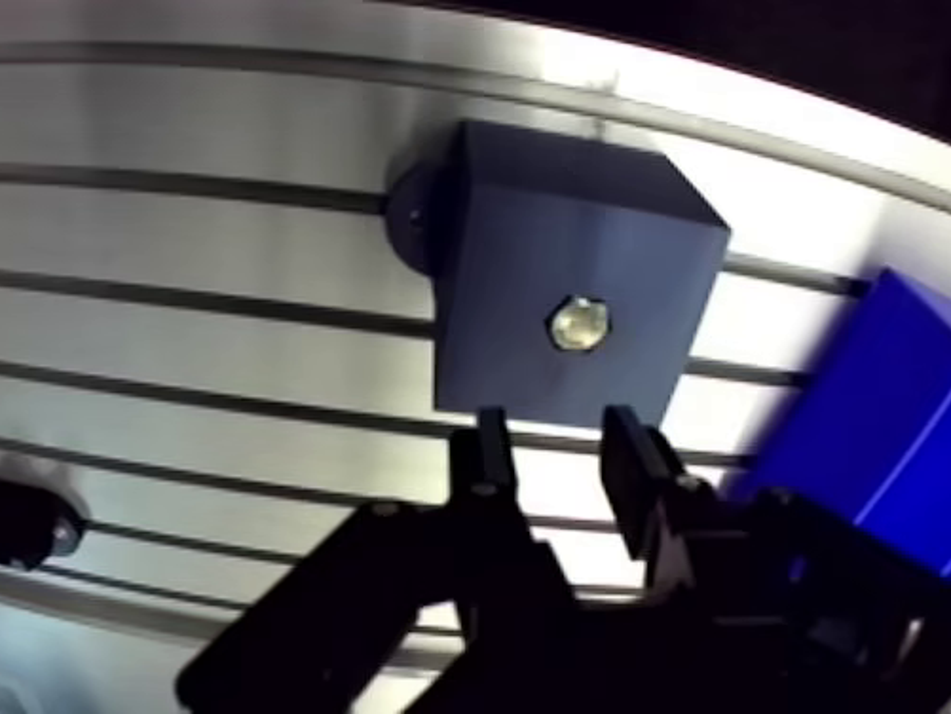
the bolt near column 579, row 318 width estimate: 1.7 cm
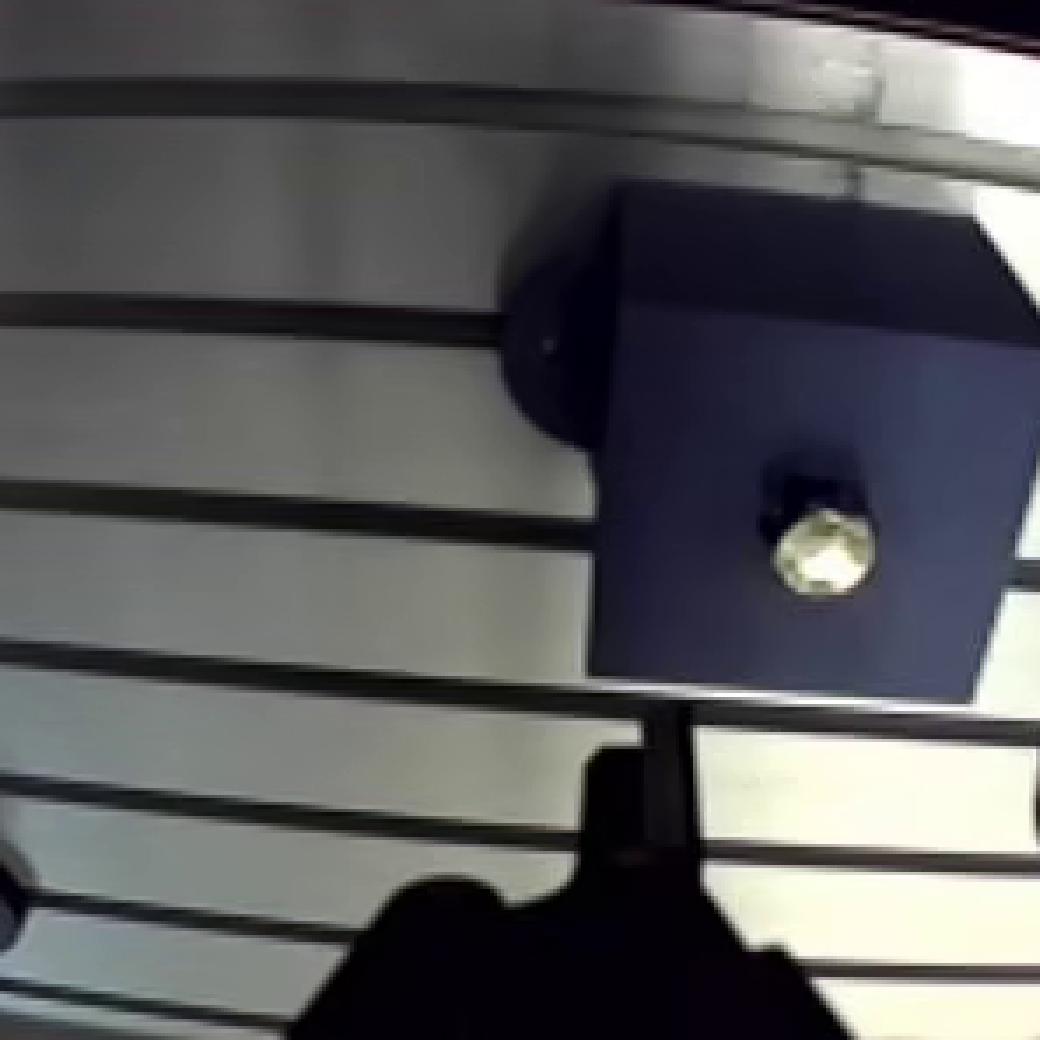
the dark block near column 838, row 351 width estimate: 7.3 cm
